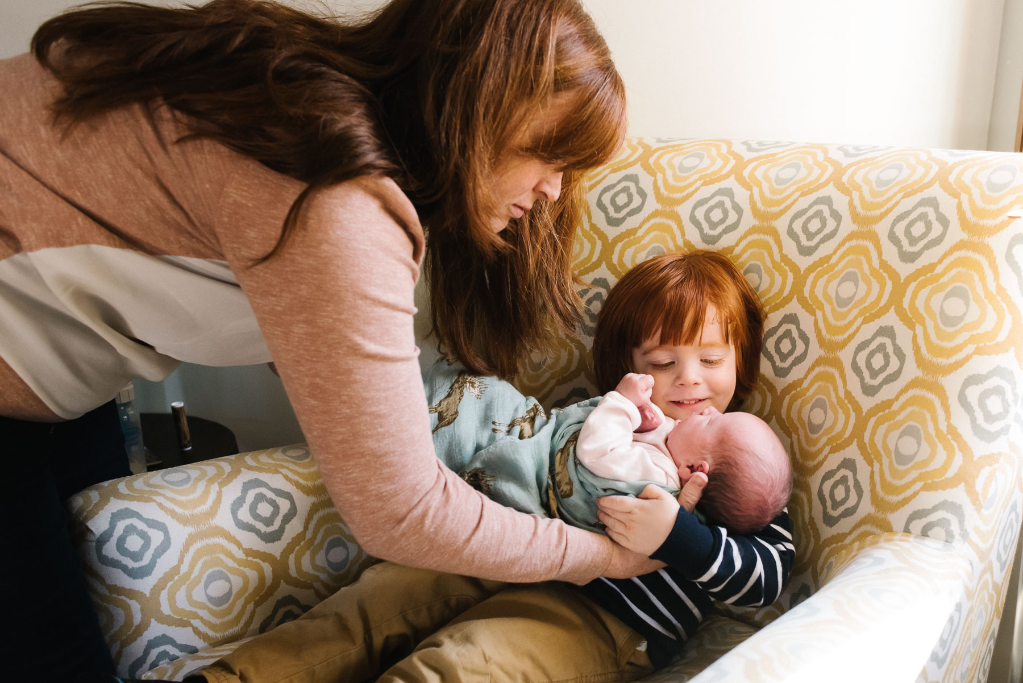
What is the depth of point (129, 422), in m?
1.260
